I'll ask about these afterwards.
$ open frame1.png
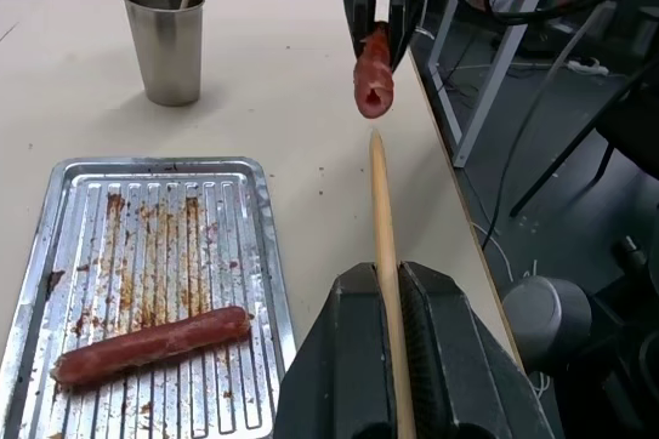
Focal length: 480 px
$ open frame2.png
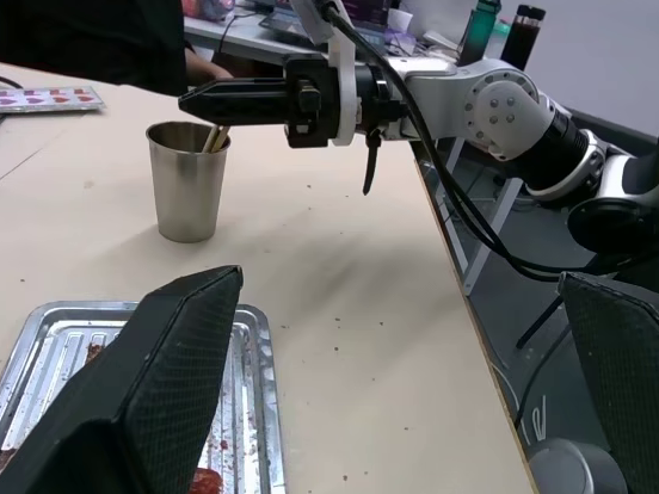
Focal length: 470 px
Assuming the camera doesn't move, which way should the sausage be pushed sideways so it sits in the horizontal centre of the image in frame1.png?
right
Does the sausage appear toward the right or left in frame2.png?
left
